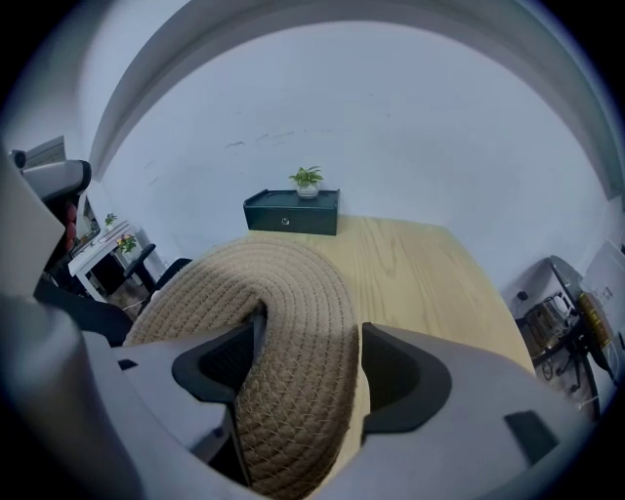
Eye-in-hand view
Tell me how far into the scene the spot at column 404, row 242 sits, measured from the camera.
approximately 0.323 meters
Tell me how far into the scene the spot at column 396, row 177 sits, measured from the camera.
approximately 0.354 meters
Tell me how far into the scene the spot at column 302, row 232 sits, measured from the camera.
approximately 0.366 meters
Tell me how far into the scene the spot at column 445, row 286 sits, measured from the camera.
approximately 0.209 meters
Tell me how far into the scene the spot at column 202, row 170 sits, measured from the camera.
approximately 0.456 meters
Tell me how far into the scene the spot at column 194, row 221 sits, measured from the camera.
approximately 0.614 meters
